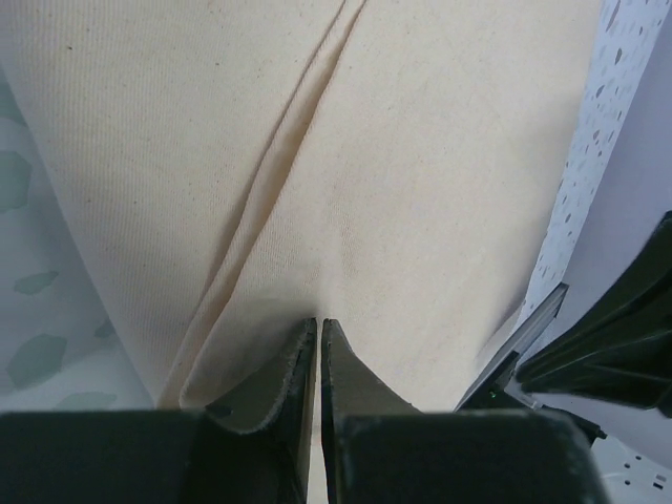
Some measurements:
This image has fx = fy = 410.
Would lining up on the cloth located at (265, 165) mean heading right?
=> nope
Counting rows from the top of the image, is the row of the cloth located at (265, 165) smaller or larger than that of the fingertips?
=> smaller
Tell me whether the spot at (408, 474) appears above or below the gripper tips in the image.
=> below
